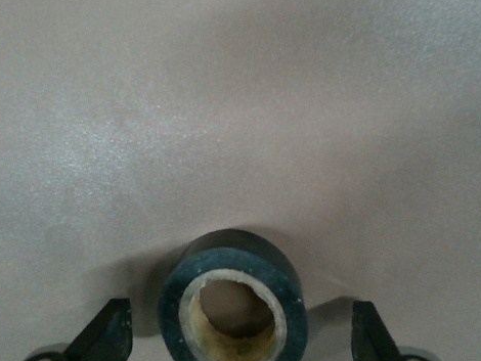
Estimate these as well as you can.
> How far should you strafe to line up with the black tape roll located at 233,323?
0.2 cm left
